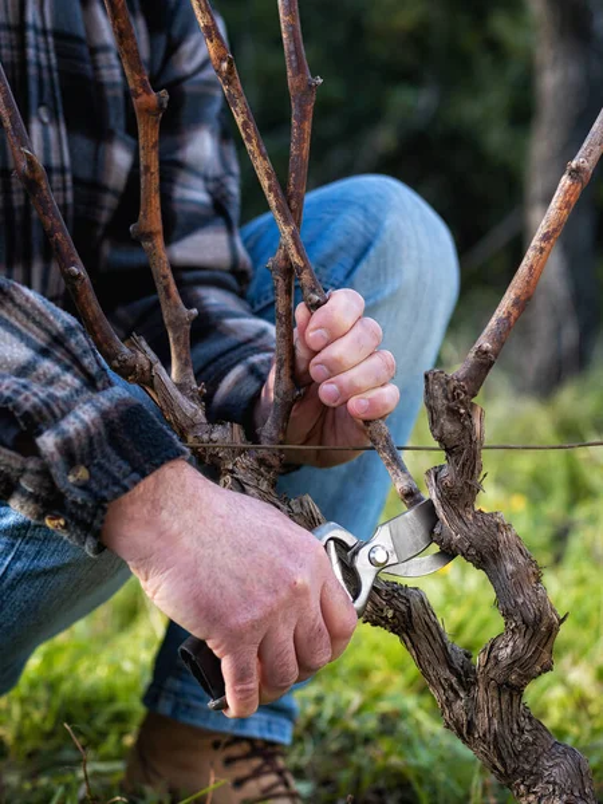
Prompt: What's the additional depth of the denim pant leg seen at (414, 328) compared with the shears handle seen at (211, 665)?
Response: ~40 centimeters

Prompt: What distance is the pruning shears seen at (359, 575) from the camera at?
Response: ~96 centimeters

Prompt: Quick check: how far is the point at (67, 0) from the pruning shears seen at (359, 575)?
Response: ~53 centimeters

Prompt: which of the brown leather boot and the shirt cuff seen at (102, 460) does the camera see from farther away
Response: the brown leather boot

